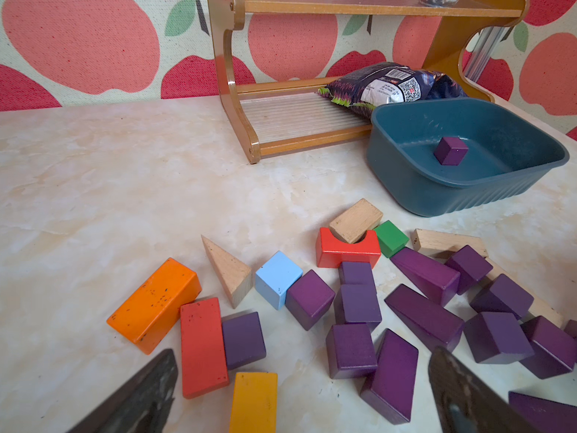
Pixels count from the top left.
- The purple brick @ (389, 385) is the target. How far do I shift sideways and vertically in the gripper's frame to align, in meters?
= 0.063 right and 0.089 down
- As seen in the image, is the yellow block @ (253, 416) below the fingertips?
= yes
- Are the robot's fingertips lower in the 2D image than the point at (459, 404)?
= no
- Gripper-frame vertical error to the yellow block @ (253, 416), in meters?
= 0.090 down
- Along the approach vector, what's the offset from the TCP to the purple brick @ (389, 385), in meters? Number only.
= 0.043
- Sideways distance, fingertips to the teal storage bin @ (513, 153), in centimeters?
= 31.0 right
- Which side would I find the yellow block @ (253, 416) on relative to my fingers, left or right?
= left
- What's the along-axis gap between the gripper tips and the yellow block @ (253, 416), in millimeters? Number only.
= 26
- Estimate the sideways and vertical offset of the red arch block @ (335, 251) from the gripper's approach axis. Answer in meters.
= 0.033 right and 0.044 down
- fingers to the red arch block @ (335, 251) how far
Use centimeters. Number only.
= 14.4
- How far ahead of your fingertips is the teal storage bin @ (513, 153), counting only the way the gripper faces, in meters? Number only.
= 0.299
